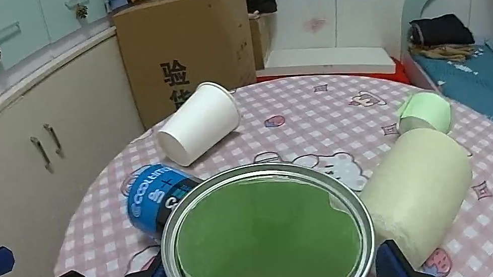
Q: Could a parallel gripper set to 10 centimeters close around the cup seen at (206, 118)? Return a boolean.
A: True
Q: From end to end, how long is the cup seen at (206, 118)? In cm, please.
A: Around 10.3 centimeters.
